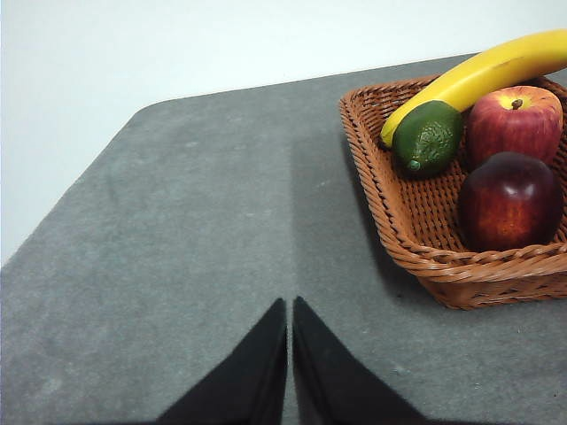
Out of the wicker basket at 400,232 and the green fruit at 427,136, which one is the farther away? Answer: Looking at the wicker basket at 400,232 and the green fruit at 427,136, the one further back is the green fruit.
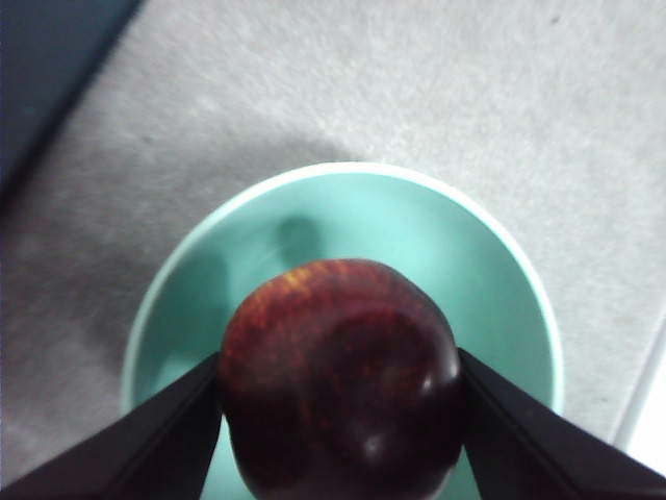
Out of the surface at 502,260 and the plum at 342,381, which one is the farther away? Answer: Looking at the surface at 502,260 and the plum at 342,381, the one further back is the surface at 502,260.
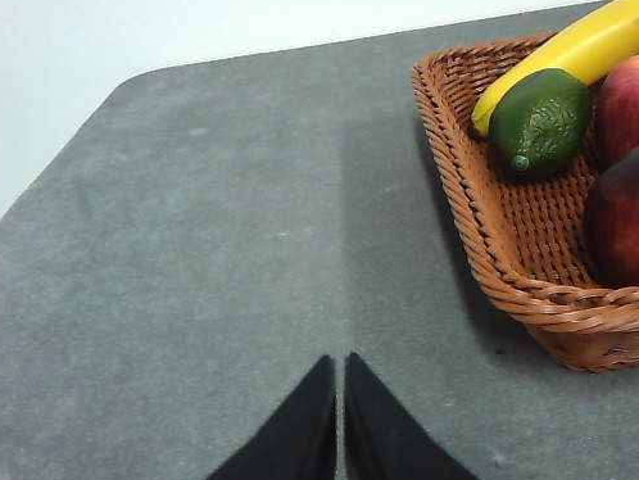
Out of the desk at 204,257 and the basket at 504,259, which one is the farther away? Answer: Looking at the desk at 204,257 and the basket at 504,259, the one further back is the desk.
